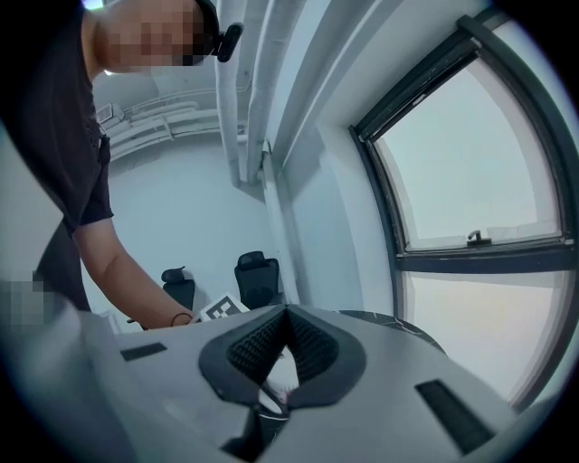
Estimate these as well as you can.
**How far is the surface at <336, 303> from me, looking through this camera in metres?**
About 0.846 meters

**Does the surface at <204, 181> or the surface at <357, 243> sit farther from the camera?**
The surface at <204, 181>

**Distance of the surface at <314, 184> relative to the surface at <204, 181> in metres?**
About 1.368 meters

